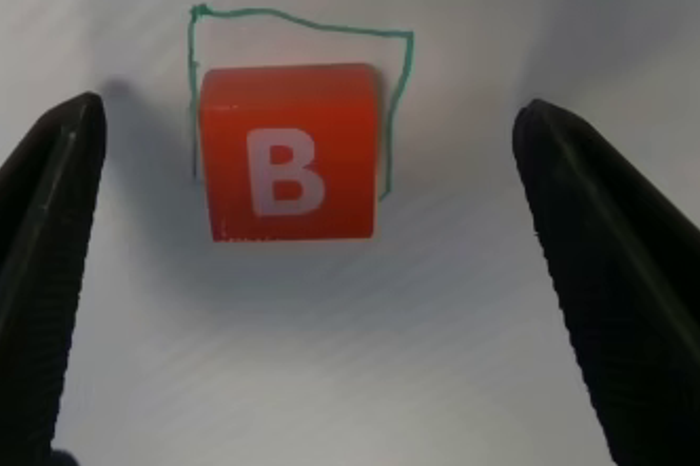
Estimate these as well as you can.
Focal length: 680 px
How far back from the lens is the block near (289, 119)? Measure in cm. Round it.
11 cm.
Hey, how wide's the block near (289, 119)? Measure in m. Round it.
0.03 m.
